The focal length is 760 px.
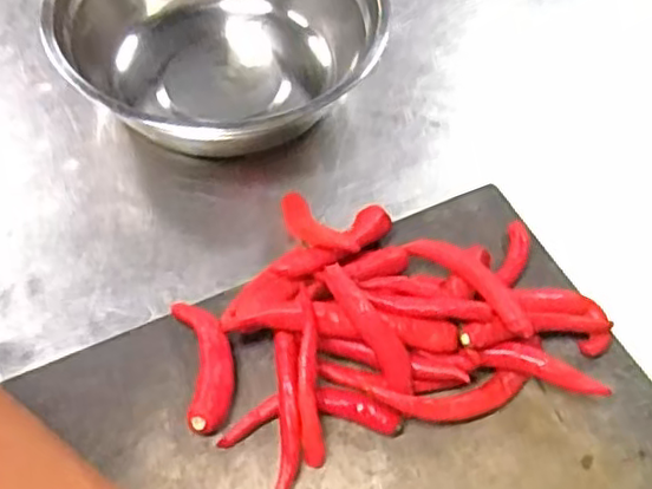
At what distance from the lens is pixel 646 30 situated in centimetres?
71.6

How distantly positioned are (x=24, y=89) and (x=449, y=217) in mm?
355

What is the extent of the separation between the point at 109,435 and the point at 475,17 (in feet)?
1.601

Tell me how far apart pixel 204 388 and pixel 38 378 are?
0.107 meters

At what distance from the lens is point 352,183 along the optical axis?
0.591 metres

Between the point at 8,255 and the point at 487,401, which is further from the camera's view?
the point at 8,255

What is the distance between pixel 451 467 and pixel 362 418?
0.194 ft

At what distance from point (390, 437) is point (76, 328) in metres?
0.218

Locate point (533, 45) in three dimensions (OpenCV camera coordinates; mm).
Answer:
(189, -181, 693)

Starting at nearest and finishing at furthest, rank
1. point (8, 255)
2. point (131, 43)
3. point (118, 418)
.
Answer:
point (118, 418), point (8, 255), point (131, 43)

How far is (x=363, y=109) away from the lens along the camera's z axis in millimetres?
636

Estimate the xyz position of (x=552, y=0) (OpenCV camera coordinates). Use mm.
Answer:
(215, -232, 724)

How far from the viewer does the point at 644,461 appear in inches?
17.86

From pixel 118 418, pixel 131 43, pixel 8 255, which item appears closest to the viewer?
pixel 118 418

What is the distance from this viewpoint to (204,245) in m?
0.541

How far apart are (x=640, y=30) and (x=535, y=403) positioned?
0.425 meters

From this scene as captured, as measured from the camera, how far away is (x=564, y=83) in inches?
26.65

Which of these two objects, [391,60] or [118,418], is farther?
[391,60]

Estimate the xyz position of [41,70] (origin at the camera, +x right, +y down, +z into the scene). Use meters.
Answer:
(-0.232, -0.142, 0.625)

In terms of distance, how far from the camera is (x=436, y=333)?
1.505ft

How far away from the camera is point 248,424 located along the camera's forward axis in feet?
1.464

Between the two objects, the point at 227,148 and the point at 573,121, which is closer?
the point at 227,148

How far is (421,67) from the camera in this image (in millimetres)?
658
